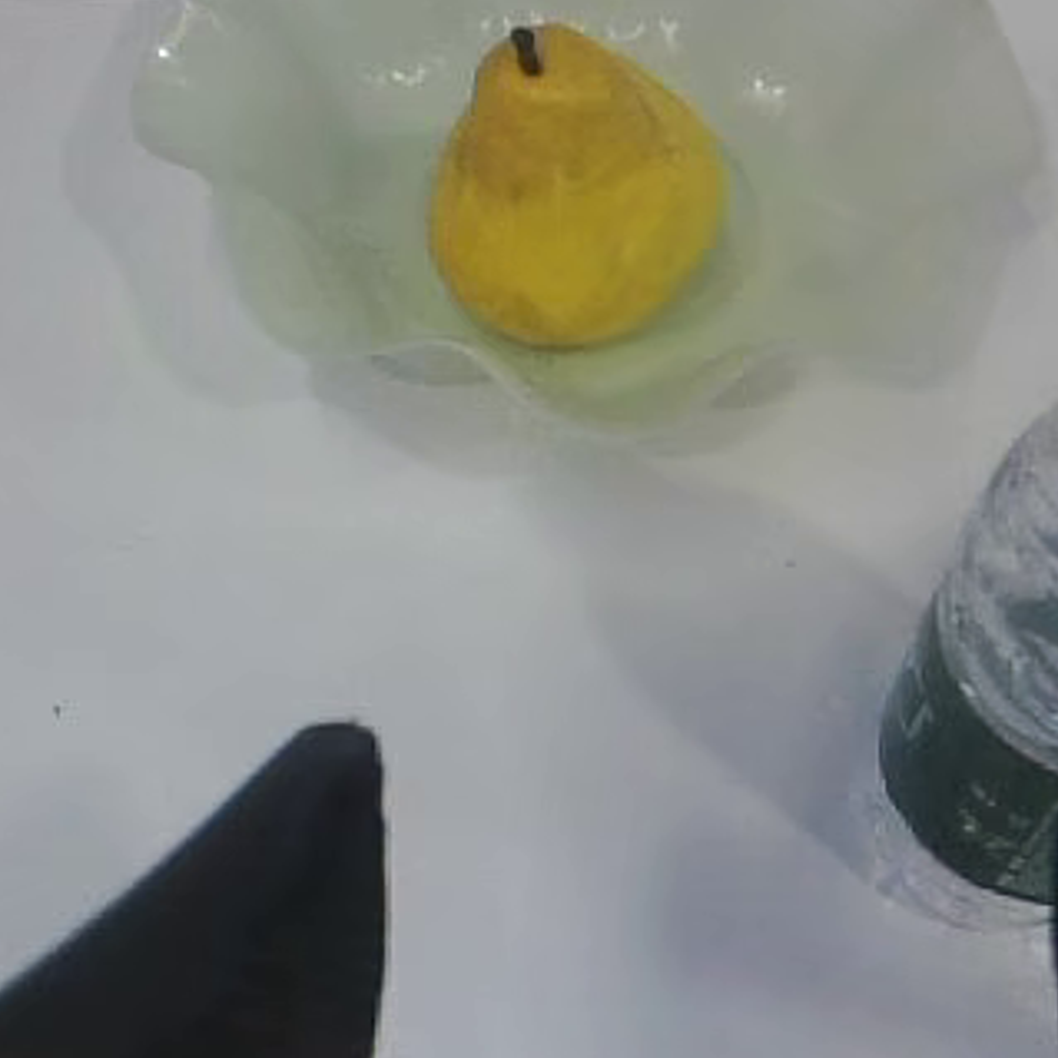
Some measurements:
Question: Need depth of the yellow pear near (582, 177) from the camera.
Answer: 14.5in.

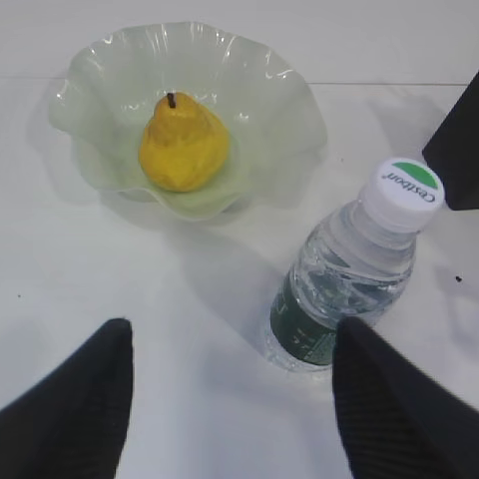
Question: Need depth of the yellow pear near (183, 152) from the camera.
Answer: 14.4in.

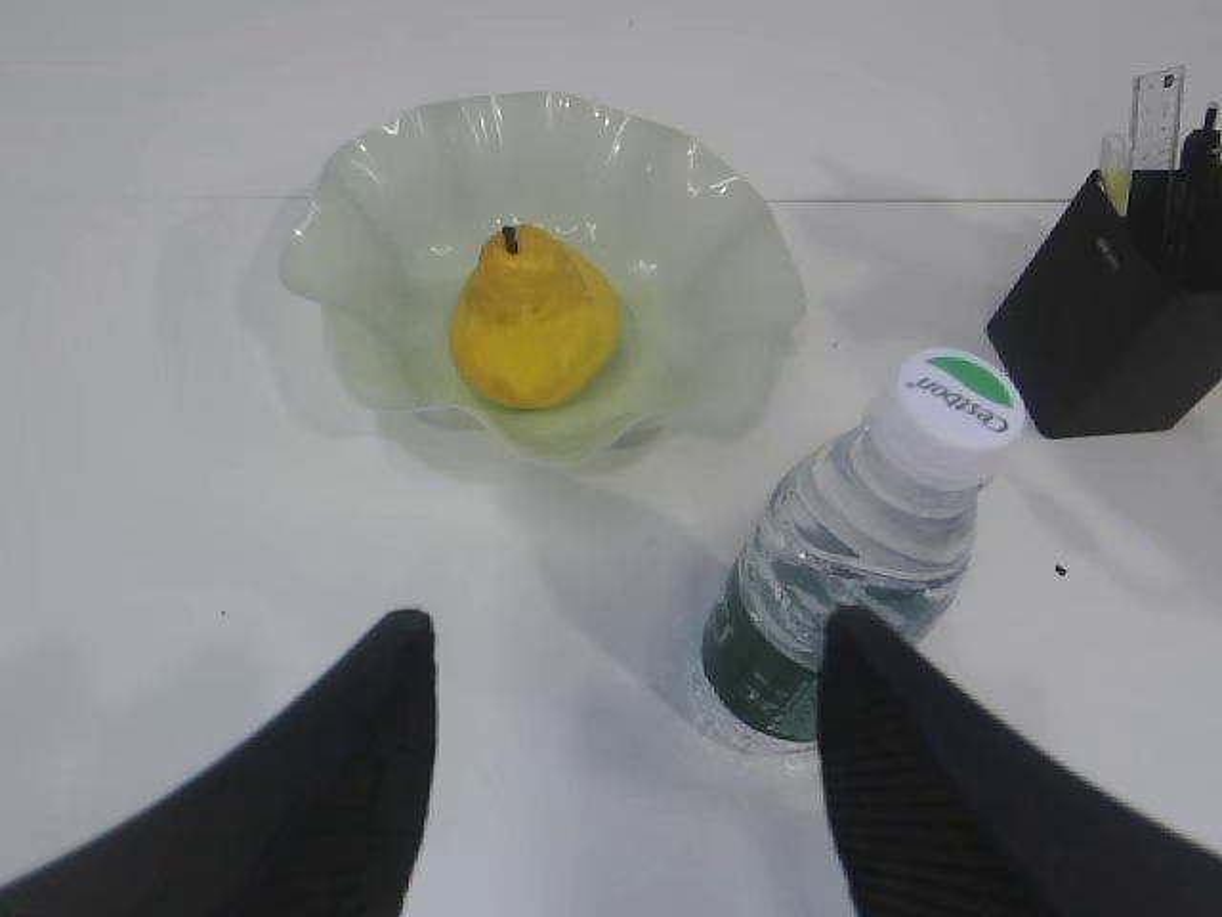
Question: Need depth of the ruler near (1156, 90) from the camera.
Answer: 15.7in.

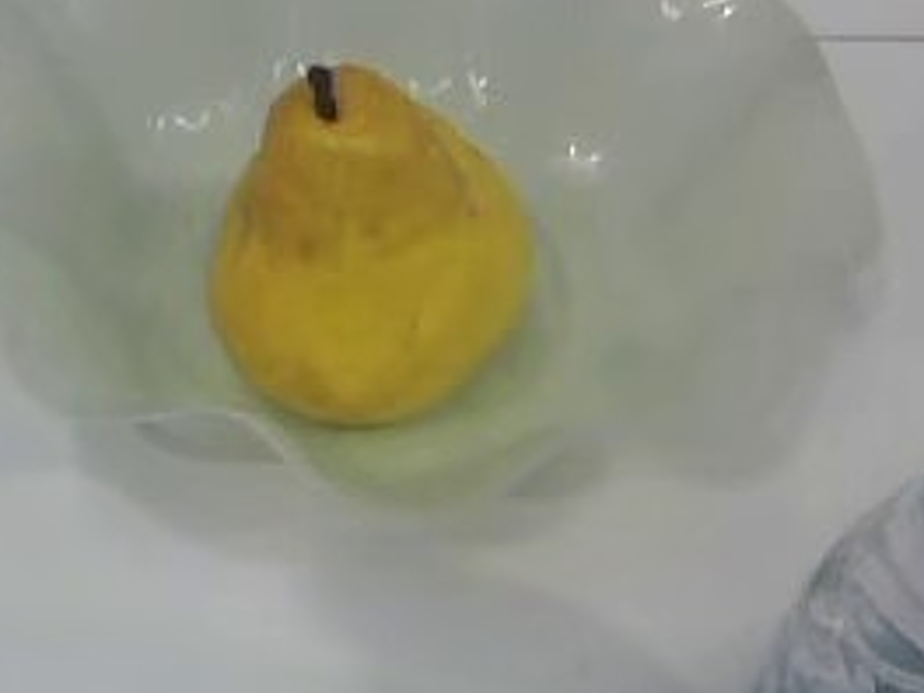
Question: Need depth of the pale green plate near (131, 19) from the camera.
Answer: 16.7in.

